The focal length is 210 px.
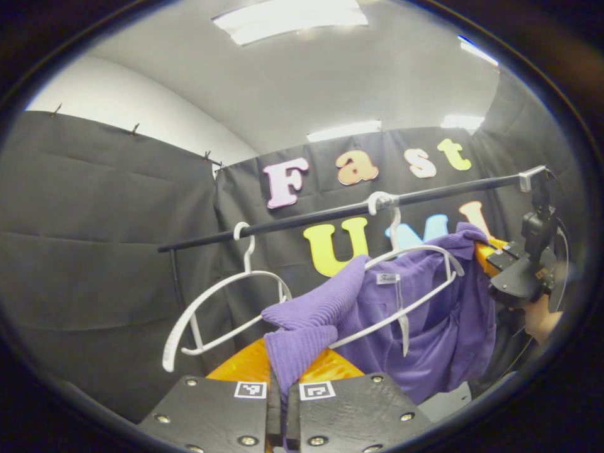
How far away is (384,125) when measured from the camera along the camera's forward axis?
97.37 inches

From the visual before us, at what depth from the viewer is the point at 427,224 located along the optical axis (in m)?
0.903

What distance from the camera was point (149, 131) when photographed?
3.122ft

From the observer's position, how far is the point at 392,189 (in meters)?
1.011

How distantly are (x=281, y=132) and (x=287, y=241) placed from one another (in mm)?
2099

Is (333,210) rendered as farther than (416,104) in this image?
No

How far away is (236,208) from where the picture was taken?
3.792 ft

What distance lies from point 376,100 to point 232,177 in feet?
7.044

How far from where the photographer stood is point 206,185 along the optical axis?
1197mm

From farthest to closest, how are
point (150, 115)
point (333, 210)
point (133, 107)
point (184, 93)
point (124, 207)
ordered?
point (184, 93)
point (150, 115)
point (133, 107)
point (124, 207)
point (333, 210)

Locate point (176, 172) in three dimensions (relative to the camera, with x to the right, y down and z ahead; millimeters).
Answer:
(-750, -379, 1008)

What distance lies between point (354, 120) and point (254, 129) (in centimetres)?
137.4

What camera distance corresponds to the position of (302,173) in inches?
45.84

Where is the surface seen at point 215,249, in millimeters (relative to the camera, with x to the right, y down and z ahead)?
(-476, 145, 1031)

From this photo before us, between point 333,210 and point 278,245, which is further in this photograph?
point 278,245

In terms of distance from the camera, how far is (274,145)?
2.718m

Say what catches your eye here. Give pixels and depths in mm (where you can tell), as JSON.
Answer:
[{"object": "white hanger", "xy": [428, 297]}, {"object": "black rail", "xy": [342, 211], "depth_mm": 302}]

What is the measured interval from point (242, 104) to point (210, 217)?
1656 millimetres
